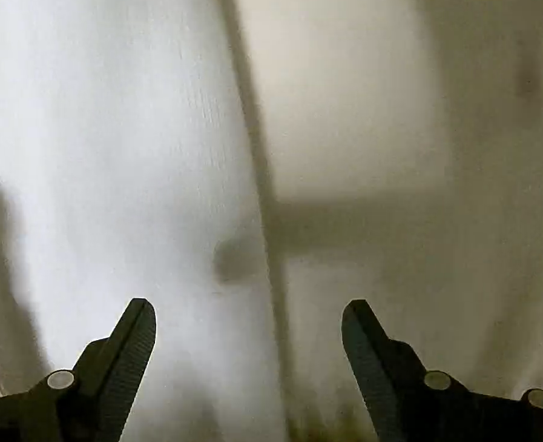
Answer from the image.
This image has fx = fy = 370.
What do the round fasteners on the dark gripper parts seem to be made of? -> They look like metal.
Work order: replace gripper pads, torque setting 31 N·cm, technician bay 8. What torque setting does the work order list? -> The work order lists a torque setting of 31 N·cm.
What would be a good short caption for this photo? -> Black gripper facing a blurry pale surface
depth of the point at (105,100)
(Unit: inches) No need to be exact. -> Roughly 8 inches.
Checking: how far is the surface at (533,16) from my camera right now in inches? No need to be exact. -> Roughly 5 inches.
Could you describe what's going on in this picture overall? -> Two dark gripper fingers reach in from the bottom of the view toward a pale, blurry whitish surface. A darker line or fold runs down the middle of that surface, with soft shadows around it. The view is too blurry to say for certain what the surface is.
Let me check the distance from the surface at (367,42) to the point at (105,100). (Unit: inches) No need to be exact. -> Roughly 6 inches.
